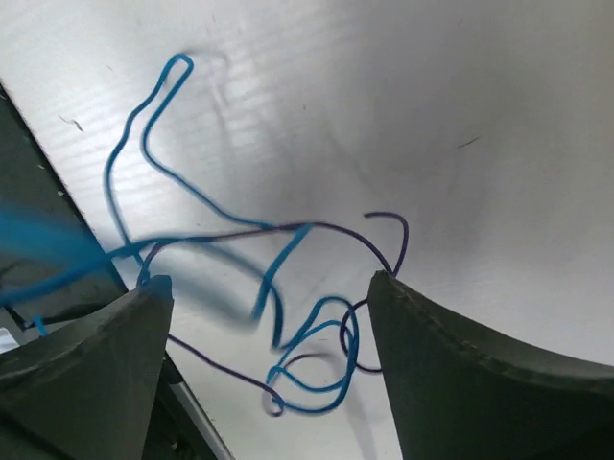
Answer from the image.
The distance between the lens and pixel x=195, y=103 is 15.5 cm.
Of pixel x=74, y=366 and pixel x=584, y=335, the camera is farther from pixel x=584, y=335.
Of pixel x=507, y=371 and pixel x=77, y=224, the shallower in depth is pixel x=507, y=371.
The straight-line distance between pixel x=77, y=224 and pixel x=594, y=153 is 21.5 cm.
